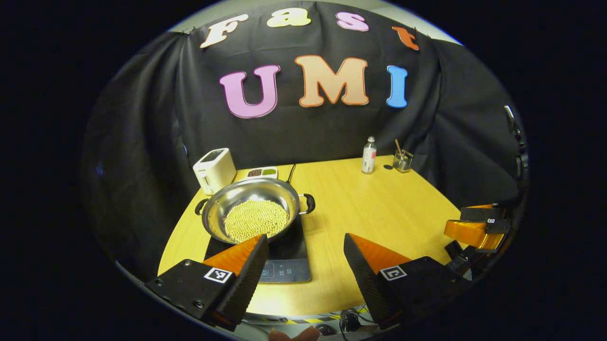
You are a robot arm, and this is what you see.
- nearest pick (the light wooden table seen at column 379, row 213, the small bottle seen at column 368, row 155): The light wooden table
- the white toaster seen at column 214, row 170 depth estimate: 541 mm
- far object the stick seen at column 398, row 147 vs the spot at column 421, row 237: The stick seen at column 398, row 147
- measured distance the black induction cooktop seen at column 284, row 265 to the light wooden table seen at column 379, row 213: 349 mm
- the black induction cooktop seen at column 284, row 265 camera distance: 283 mm
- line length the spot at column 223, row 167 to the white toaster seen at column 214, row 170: 79 mm
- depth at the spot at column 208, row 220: 327 mm
